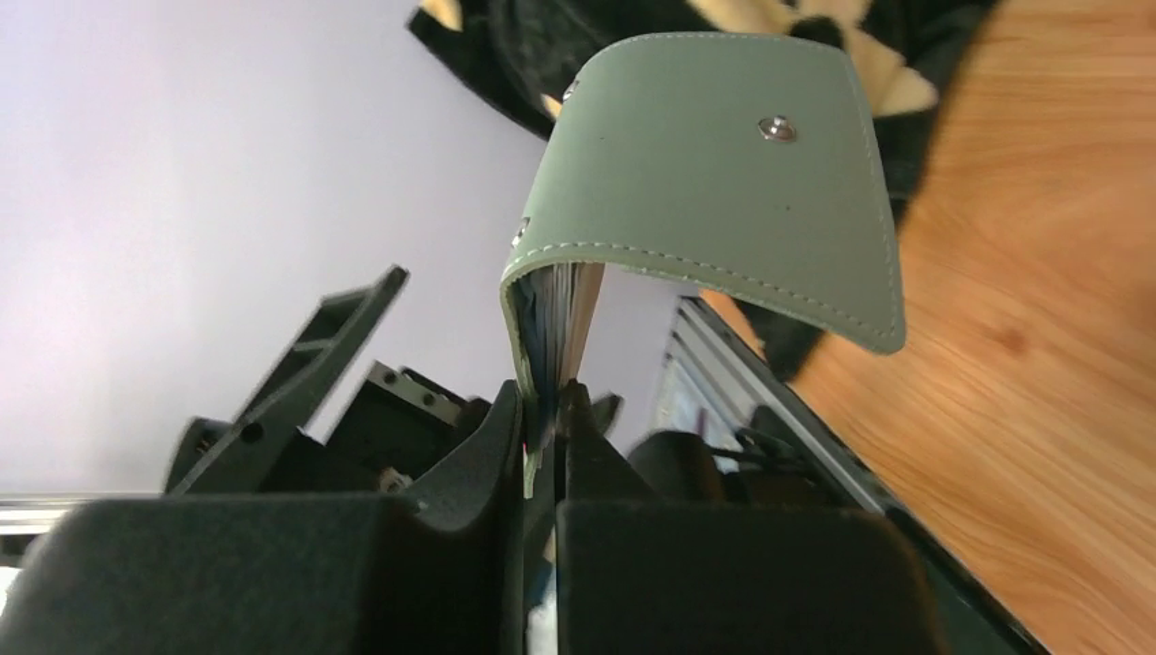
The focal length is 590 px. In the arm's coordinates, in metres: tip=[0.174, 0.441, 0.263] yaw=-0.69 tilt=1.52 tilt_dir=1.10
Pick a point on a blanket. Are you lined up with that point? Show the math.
Blanket: pixel (515, 47)
Where the gripper would land if it went straight down: right of the image
Gap right in the image ≈ -0.168 m
Gap up in the image ≈ 0.349 m
Image right, in the arm's axes = (cos(yaw), sin(yaw)) = (cos(-0.69), sin(-0.69)) = (0.771, -0.637)
Image up, in the arm's axes = (-sin(yaw), cos(yaw)) = (0.637, 0.771)
Move = gap right × image right + gap up × image up = -0.168 × (0.771, -0.637) + 0.349 × (0.637, 0.771) = (0.093, 0.376) m
Target = tip + move = (0.174, 0.441) + (0.093, 0.376) = (0.267, 0.817) m
Length of the move = √(0.093² + 0.376²) = 0.387 m
Lined up (within 0.02 m)? 0.387 ≥ 0.02, so no
